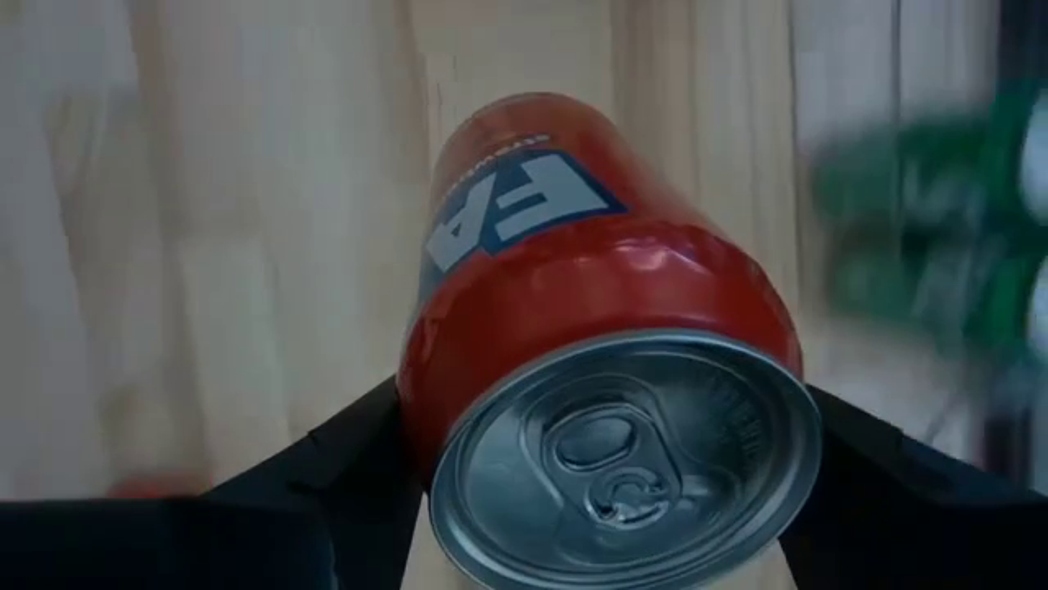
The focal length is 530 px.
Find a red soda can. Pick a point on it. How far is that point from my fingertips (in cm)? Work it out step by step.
Where the fingertips would meet: at (579, 388), depth ~ 10.9 cm
Red soda can: at (613, 428), depth ~ 7.6 cm
Ahead = object depth - fingertip depth = 7.6 - 10.9 = -3.3 cm
Right of the fingertips ~ 0.2 cm
Down from the fingertips ~ 0.0 cm
Straight-line distance = sqrt(ahead**2 + right**2 + down**2) = sqrt((-3.3)**2 + 0.2**2 + 0.0**2) = 3.3 cm
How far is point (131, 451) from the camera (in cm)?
28.5
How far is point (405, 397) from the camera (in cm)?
7.8
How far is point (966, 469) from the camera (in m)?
0.063
